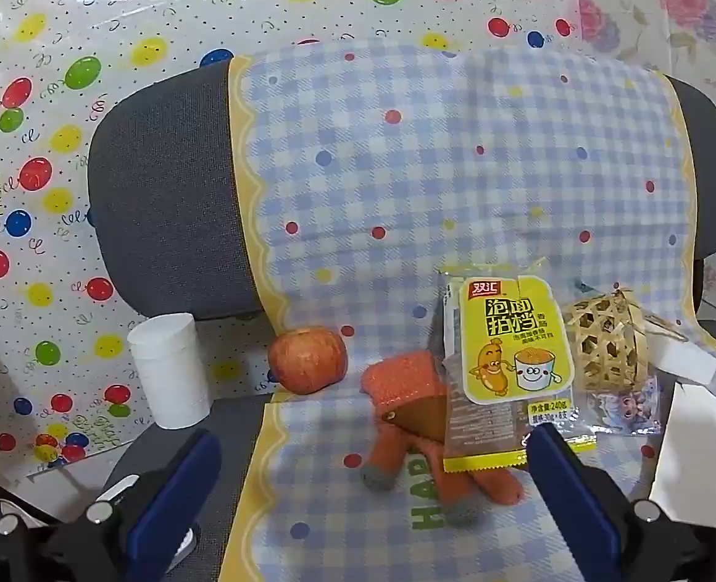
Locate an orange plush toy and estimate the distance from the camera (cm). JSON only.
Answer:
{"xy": [424, 442], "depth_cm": 28.6}

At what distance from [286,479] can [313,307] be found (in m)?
0.18

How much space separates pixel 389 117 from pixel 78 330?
0.52 meters

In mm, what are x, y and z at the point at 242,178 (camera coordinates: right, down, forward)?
(-112, -112, 351)

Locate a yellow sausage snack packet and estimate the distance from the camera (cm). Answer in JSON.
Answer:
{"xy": [504, 368], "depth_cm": 25.8}

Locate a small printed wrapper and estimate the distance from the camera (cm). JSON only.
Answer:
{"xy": [631, 411], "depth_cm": 26.4}

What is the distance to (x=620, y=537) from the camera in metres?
0.05

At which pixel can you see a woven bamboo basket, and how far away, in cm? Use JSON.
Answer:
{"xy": [612, 346], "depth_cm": 24.5}

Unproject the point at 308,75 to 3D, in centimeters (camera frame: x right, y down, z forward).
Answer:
(-5.1, -21.9, 33.8)

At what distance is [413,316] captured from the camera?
409 millimetres

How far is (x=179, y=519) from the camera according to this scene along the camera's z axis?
0.07 m

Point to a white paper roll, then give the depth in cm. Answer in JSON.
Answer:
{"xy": [171, 371], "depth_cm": 33.4}

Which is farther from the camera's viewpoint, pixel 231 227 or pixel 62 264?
pixel 62 264

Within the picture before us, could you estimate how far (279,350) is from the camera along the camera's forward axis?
37.5 centimetres

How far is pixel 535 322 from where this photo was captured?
27.3cm

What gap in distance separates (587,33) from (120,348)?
3.497ft

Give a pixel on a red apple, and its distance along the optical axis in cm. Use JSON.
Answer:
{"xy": [308, 366], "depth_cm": 36.8}

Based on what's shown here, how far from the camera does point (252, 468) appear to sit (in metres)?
0.30

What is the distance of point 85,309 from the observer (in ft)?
1.49

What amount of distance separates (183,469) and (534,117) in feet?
1.42

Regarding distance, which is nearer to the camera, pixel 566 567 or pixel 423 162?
pixel 566 567

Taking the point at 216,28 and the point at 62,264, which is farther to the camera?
the point at 62,264

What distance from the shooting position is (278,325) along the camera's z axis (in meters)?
0.42
